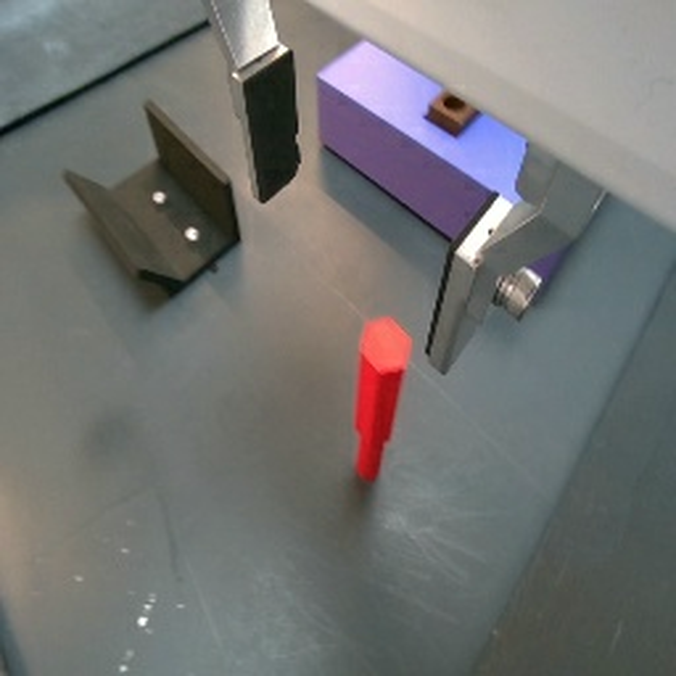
### Is the distance from the camera to the spot at pixel x=27, y=331 greater than the distance to the spot at pixel x=545, y=442?
Yes.

### Find the distance between the spot at pixel x=339, y=212 and the camera.
36.4 cm.

### Tell me how far into the scene the spot at pixel x=658, y=233 sits, measured from the camera.
35.1 cm.

### Of the spot at pixel x=220, y=254 and the spot at pixel x=265, y=513, which lies nearer to the camera?
The spot at pixel x=265, y=513.

### Give me the range from the camera to the spot at pixel x=244, y=621.
22.1 cm.

### The spot at pixel x=27, y=331 to the spot at pixel x=339, y=212, how far?
25.6 cm.

